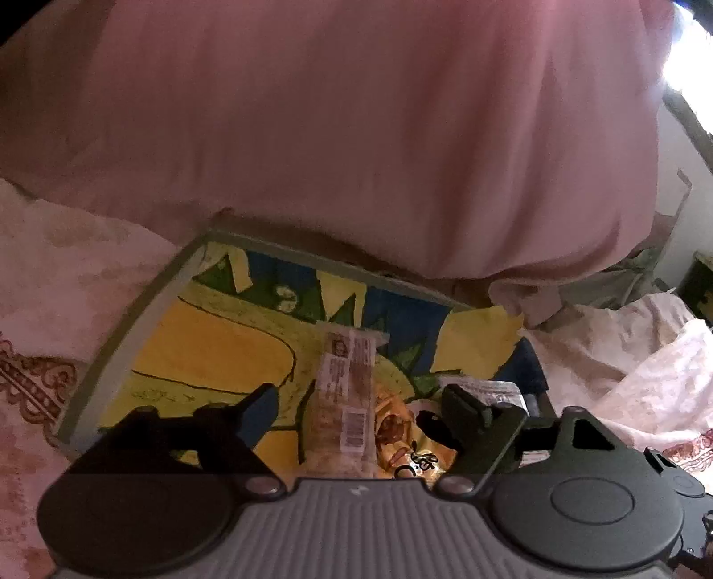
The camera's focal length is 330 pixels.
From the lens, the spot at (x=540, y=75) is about 0.249 m away.
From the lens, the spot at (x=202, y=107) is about 0.348 m away.
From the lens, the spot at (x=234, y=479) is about 0.062 m away.
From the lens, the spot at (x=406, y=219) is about 0.395 m away.
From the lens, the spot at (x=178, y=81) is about 0.316 m away.
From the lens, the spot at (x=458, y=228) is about 0.376 m away.
